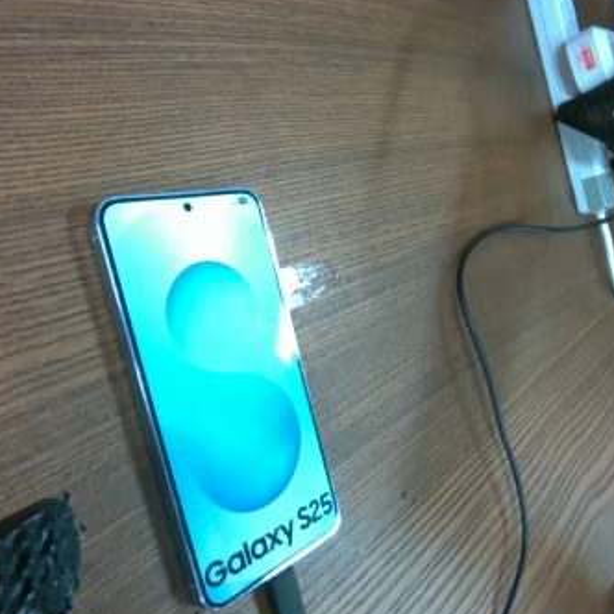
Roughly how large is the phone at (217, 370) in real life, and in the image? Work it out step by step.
True size ≈ 14.5 cm
Opposite edges: (172, 195), (272, 576)
Size in pixels = √((272 − 172)² + (576 − 195)²) = 394 px
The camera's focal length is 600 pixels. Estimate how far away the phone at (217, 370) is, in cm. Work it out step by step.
Distance = focal length × true size / size in pixels = 600 × 14.5 / 394 = 22.1 cm
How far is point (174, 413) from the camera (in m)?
0.205
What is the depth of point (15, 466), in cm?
17.2
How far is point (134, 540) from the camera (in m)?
0.195
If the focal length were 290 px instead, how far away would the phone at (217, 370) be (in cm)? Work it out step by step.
Distance = focal length × true size / size in pixels = 290 × 14.5 / 394 = 10.7 cm
